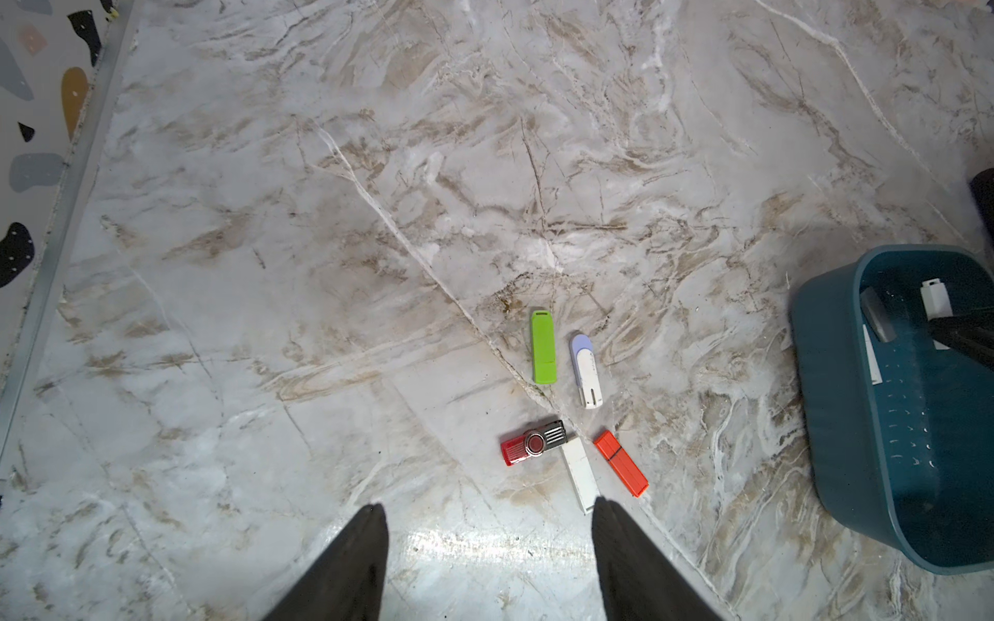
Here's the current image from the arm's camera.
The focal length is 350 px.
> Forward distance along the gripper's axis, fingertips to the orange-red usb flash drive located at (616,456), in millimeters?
150
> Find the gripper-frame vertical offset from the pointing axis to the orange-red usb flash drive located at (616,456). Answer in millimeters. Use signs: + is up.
-137
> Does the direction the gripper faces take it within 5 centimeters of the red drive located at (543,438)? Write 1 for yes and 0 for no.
0
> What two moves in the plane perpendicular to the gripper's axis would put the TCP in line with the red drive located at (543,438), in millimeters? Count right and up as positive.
+42, -117
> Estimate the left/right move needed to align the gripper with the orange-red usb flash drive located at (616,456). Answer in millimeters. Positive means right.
+104
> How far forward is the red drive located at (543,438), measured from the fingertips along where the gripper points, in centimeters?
14.8
